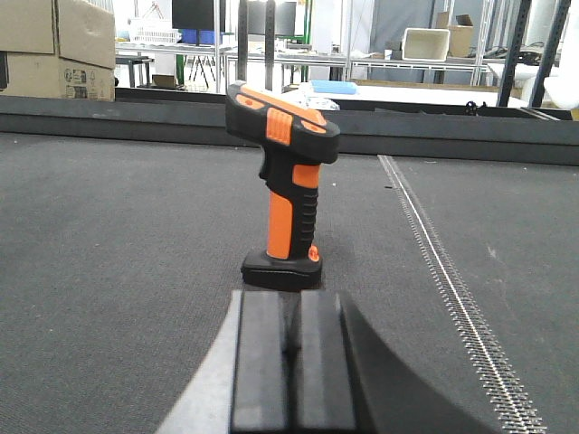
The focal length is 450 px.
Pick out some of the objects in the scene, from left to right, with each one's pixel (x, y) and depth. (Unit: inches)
1. cardboard box: [52, 48]; 36.0 in
2. orange and black handheld scanner: [295, 140]; 14.6 in

